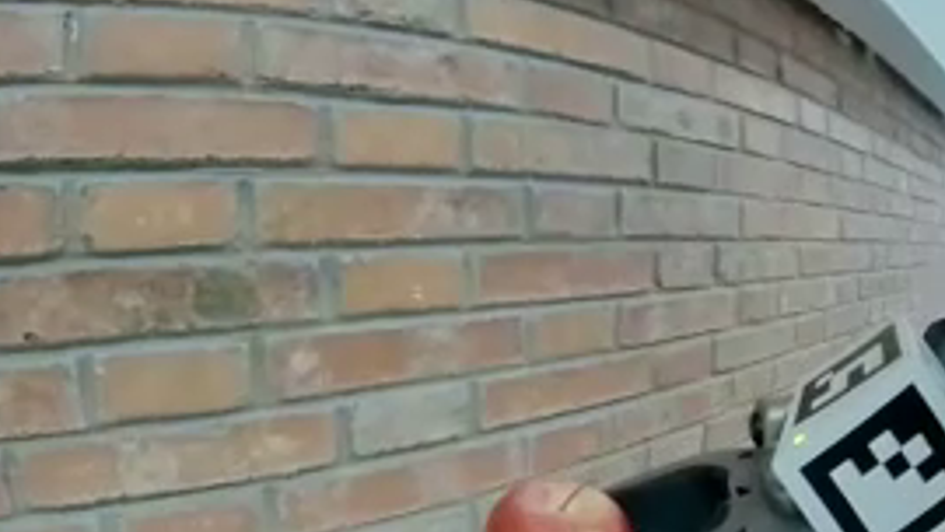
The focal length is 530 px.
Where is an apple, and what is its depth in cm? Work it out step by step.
Pixel: (558, 526)
Edges: (484, 525), (631, 525)
Size in the image = 631 − 484 = 147 px
True size ≈ 7.3 cm
Distance = focal length × true size ÷ size in the image = 530 × 7.3 ÷ 147 = 26.3 cm
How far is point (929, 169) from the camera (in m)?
1.161
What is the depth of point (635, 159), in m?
0.536
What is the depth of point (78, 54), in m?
0.282
